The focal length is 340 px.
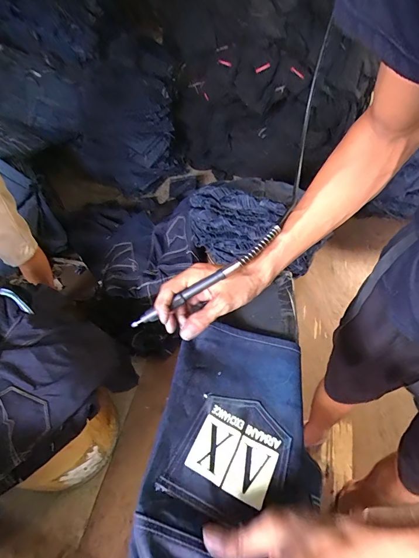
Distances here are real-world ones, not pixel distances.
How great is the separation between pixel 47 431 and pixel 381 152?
81.4cm

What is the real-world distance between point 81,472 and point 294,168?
7.331 ft

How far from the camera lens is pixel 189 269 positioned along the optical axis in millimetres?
443

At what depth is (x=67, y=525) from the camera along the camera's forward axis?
1.089m

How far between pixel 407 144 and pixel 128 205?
184.4cm

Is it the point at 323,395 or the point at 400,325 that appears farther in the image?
the point at 323,395

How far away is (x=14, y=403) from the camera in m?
0.740

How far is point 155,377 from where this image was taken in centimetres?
141.4

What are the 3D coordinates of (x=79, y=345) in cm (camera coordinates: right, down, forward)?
(-32.8, 16.7, 85.0)

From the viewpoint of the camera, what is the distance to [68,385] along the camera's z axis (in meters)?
0.779

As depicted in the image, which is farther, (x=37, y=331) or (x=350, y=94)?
(x=350, y=94)

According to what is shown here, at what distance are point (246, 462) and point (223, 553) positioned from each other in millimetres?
90

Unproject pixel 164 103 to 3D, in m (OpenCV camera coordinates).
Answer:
(-0.260, -1.006, 1.935)

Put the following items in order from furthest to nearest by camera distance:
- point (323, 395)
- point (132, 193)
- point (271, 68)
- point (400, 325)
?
1. point (132, 193)
2. point (271, 68)
3. point (323, 395)
4. point (400, 325)

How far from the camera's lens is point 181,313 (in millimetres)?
482

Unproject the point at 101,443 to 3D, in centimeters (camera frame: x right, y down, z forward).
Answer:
(-34.8, 52.8, 108.6)

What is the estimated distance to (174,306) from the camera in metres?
0.450

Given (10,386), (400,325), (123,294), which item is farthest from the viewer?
(123,294)

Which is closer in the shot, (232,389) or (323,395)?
(232,389)

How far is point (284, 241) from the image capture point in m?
0.446

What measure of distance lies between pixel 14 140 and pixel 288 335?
2.380 metres

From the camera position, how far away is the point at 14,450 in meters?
0.709

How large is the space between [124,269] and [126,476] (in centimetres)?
75.2
